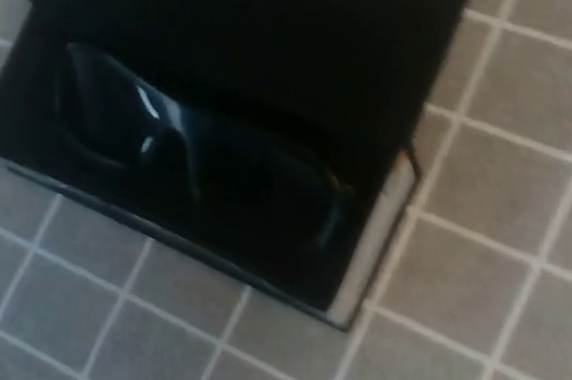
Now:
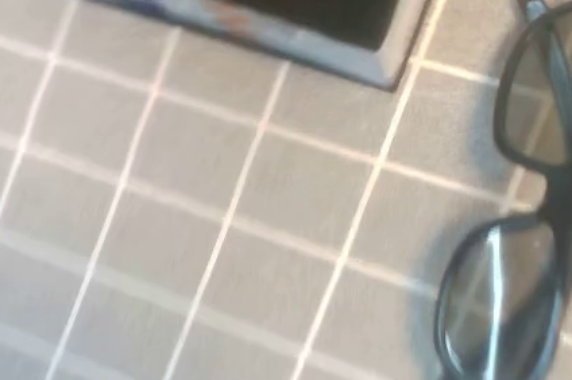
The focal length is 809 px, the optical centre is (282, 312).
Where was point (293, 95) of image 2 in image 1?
[252, 320]
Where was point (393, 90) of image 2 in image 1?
[346, 331]
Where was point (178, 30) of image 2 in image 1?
[151, 240]
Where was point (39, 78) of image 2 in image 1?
[17, 267]
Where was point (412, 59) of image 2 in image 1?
[366, 304]
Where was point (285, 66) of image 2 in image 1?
[247, 291]
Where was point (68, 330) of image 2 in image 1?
out of view
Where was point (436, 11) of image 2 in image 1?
[395, 261]
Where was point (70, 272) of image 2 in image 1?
out of view
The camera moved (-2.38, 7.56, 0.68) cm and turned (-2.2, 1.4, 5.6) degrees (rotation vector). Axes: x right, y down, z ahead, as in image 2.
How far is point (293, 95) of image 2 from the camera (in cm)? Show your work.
Same point in image 1: (252, 320)
Lens distortion: small
With the camera's turn undone = (252, 320) rotated by (2.2, -1.4, -5.6) degrees = (232, 293)
Shift in y = 293 - 95 = 198 px
Pixels from centre = 293 - 312 = -19 px
Depth = (focal length * move down - pixels from centre * move ahead) / shift = (809 * 7.56 - (-19) * 0.68) / 198 = (6116.04 - (-12.92)) / 198 = 6128.96 / 198 = 31.0 cm
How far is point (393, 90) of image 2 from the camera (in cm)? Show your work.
Same point in image 1: (346, 331)
Lens distortion: small
With the camera's turn undone = (346, 331) rotated by (2.2, -1.4, -5.6) degrees = (326, 295)
Shift in y = 295 - 90 = 205 px
Pixels from centre = 295 - 312 = -17 px
Depth = (focal length * move down - pixels from centre * move ahead) / shift = (809 * 7.56 - (-17) * 0.68) / 205 = (6116.04 - (-11.56)) / 205 = 6127.6 / 205 = 29.9 cm
